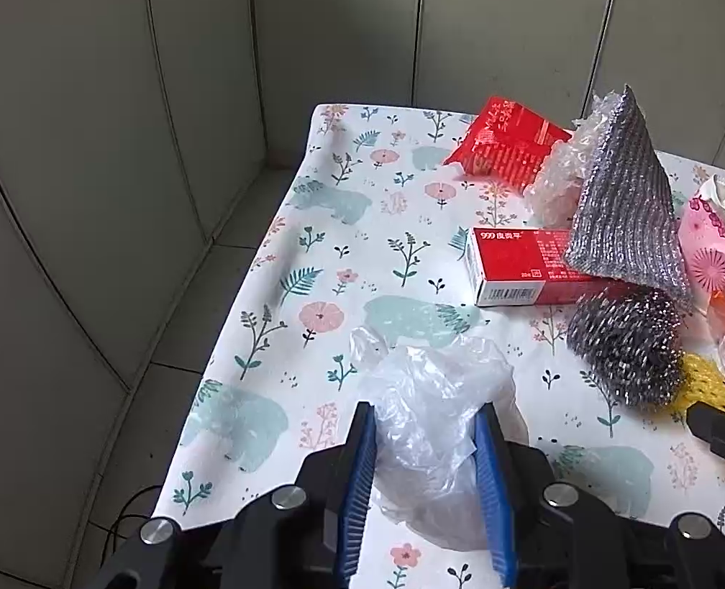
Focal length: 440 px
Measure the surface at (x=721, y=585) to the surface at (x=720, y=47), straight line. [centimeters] 110.6 cm.
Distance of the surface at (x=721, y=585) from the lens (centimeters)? 4.3 cm.
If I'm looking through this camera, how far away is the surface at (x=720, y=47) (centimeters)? 62.6 cm.
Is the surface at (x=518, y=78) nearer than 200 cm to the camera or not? Yep.
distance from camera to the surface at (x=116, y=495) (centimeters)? 57.6 cm.
